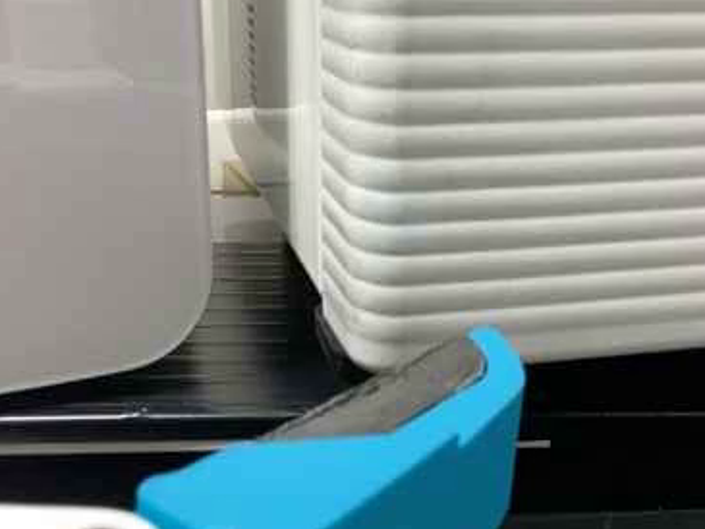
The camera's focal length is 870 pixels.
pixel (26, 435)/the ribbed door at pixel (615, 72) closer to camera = The ribbed door at pixel (615, 72).
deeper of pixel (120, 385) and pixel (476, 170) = Pixel (120, 385).
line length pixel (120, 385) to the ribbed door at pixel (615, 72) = 161 mm.
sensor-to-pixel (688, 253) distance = 214 mm.
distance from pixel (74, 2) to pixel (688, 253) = 160 mm.
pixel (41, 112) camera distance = 215 mm.
